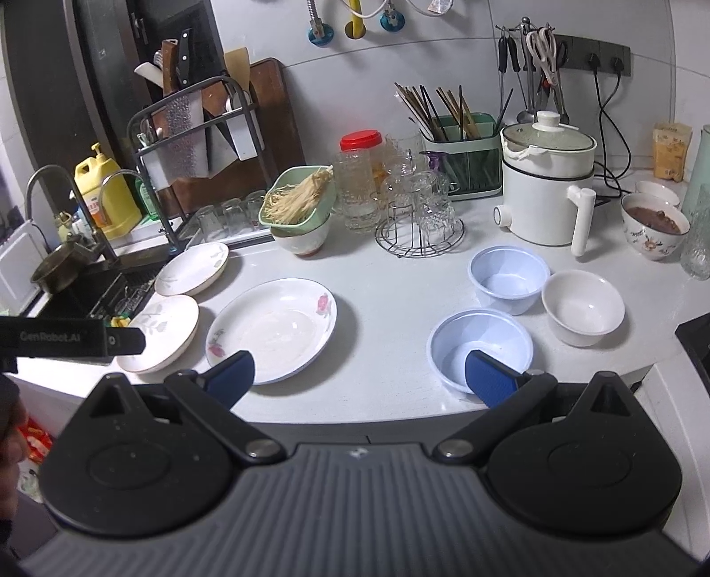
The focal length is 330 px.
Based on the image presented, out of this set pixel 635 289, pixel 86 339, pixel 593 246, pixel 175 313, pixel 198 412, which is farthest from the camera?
pixel 175 313

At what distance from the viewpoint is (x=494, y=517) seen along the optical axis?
36 mm

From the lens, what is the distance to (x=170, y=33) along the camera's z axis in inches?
25.81

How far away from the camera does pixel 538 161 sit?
0.43 meters

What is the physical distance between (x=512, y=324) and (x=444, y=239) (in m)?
0.24

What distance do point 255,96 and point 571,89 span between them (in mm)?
746

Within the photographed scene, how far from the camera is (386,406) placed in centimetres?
34.9

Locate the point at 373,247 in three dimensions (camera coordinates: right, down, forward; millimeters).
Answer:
(27, -45, 611)

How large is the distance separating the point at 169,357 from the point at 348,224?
41.6 centimetres

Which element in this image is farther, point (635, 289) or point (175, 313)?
point (175, 313)

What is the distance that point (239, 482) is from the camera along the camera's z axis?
0.04 m

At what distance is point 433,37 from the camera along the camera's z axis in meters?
0.57

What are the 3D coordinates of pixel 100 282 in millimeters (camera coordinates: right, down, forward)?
(-878, 38, 858)

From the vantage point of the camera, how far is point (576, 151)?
1.289ft

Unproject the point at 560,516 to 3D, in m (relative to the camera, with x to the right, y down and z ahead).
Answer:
(0.031, 0.038, 0.033)

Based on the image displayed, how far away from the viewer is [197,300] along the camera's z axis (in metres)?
0.59

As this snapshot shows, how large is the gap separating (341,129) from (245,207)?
0.955ft

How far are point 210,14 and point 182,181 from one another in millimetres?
432

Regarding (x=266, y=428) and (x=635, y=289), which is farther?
(x=635, y=289)

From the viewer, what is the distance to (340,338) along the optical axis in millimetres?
447

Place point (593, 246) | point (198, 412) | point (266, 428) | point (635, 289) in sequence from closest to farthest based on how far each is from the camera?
point (198, 412) < point (266, 428) < point (635, 289) < point (593, 246)

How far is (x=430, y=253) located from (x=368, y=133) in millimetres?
304

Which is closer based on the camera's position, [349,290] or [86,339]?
[86,339]
